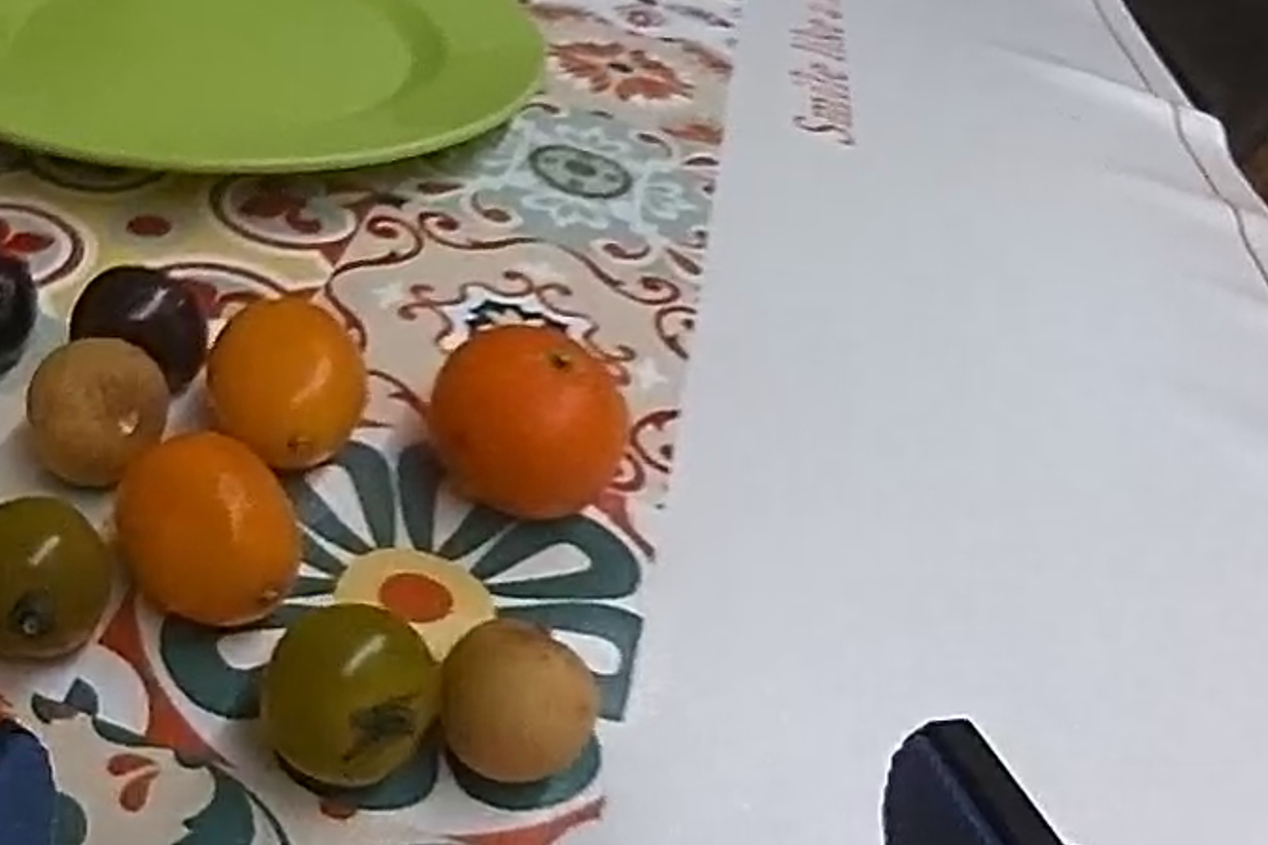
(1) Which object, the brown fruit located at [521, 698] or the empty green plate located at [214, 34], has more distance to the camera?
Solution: the empty green plate
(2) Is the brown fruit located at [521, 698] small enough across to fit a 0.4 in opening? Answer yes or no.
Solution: no
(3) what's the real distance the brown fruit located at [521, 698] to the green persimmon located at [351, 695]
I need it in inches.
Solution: 1 in
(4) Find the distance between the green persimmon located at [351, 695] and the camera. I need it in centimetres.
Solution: 17 cm
